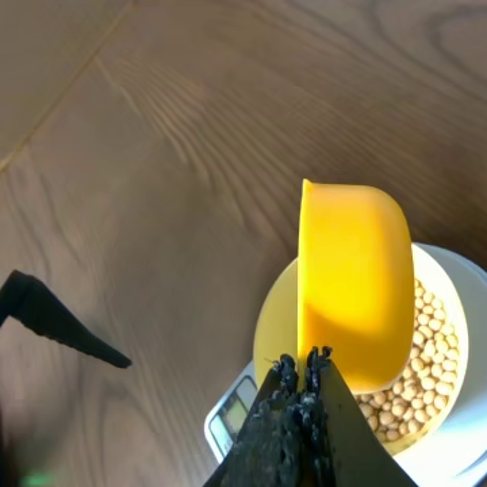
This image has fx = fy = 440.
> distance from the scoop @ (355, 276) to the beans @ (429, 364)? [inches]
6.0 in
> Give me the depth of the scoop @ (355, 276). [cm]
11.1 cm
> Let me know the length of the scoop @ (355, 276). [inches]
2.3 in
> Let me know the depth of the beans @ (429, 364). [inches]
9.4 in
